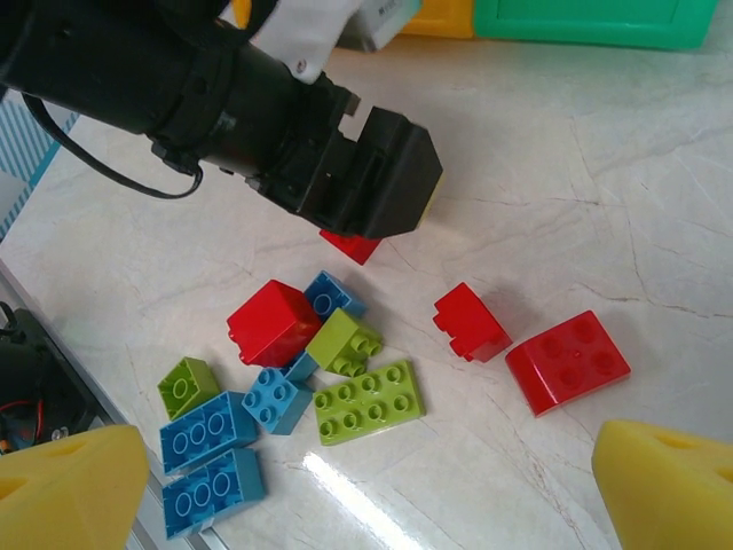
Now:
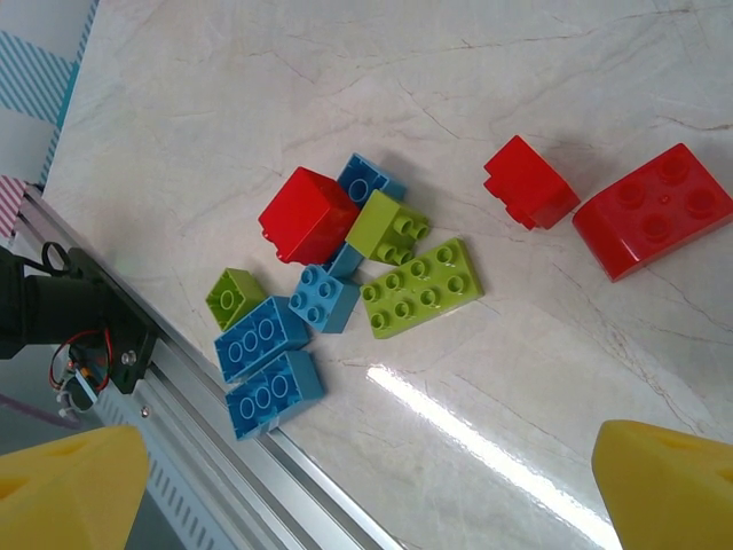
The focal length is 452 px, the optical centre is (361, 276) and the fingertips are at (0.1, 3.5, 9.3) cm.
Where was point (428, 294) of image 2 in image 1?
[376, 409]
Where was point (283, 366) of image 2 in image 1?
[227, 462]
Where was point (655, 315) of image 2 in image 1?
[569, 452]
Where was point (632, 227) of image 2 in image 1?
[552, 374]
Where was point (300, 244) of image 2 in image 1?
[263, 350]
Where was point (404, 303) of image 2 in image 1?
[353, 414]
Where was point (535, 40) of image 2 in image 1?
[483, 201]
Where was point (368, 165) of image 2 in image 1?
[333, 283]
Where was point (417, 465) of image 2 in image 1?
out of view
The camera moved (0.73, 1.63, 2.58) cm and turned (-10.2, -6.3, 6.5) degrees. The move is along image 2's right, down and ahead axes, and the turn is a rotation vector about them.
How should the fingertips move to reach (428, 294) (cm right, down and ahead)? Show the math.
Same point in image 1: (376, 409)
Lens distortion: small
With the camera's turn undone = (376, 409) rotated by (10.2, 6.3, -6.5) degrees = (435, 321)
Disparity in y = 321 - 294 = 27 px
Pixels from centre = 321 - 276 = 45 px
Depth = (focal length × move down - pixels from centre × move ahead) / disparity = (452 × 1.63 - 45 × 2.58) / 27 = (736.76 - 116.1) / 27 = 620.66 / 27 = 23.0 cm
Right of the camera = (x - centre x) × depth / focal length = (428 - 361) × 23.0 / 452 = 3.4 cm
Down from the camera = (y - centre y) × depth / focal length = (294 - 276) × 23.0 / 452 = 0.9 cm
From the fingertips = (right, down, depth) - fingertips = (3.4, 0.9, 23.0) - (0.1, 3.5, 9.3) = (3.3, -2.6, 13.7) cm
Between the fingers? no
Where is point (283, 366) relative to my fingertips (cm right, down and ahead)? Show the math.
Same point in image 1: (227, 462)
Lens distortion: small
With the camera's turn undone = (227, 462) rotated by (10.2, 6.3, -6.5) degrees = (301, 380)
Disparity in x = 301 - 283 = 18 px
Pixels from centre = 301 - 361 = -60 px
Depth = (focal length × move right - pixels from centre × move ahead) / disparity = (452 × 0.73 - (-60) × 2.58) / 18 = (329.96 - (-154.8)) / 18 = 484.76 / 18 = 26.9 cm
Right of the camera = (x - centre x) × depth / focal length = (283 - 361) × 26.9 / 452 = -4.6 cm
Down from the camera = (y - centre y) × depth / focal length = (366 - 276) × 26.9 / 452 = 5.4 cm
From the fingertips = (right, down, depth) - fingertips = (-4.6, 5.4, 26.9) - (0.1, 3.5, 9.3) = (-4.7, 1.9, 17.6) cm
Between the fingers? no
